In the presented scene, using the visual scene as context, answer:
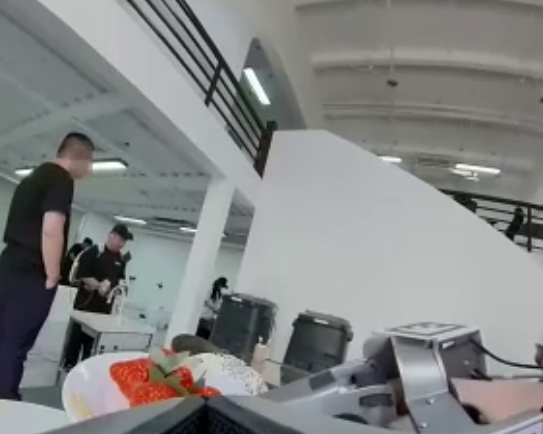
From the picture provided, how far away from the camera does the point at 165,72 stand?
7.213 ft

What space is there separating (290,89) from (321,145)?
5.732ft

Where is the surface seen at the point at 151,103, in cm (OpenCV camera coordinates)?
(-91.1, -93.5, 214.0)

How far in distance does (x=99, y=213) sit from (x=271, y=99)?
4.669m

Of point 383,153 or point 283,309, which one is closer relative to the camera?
point 283,309

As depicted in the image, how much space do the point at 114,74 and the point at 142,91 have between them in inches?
9.70

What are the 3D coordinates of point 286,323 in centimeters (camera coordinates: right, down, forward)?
(22.3, 130.4, 349.8)

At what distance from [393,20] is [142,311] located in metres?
7.681

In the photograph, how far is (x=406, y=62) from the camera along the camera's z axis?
17.267ft

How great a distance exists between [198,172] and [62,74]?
7.248 ft

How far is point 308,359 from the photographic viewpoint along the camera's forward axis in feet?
8.572

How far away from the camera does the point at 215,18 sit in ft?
10.468

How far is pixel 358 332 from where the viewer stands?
3.272 meters

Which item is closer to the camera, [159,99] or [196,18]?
[159,99]

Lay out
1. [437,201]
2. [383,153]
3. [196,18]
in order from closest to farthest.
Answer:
[196,18], [437,201], [383,153]

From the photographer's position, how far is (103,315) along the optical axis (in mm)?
2263

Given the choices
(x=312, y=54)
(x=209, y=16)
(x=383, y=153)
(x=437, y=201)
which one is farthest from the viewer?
(x=383, y=153)

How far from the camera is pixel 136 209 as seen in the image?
586.8 centimetres

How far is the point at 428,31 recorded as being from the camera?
15.574 feet

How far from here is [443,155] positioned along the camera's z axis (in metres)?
7.429

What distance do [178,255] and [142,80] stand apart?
4.796 m

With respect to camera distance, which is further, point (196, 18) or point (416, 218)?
point (416, 218)

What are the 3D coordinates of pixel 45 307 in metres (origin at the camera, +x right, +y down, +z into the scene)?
(-1.041, 0.411, 1.050)
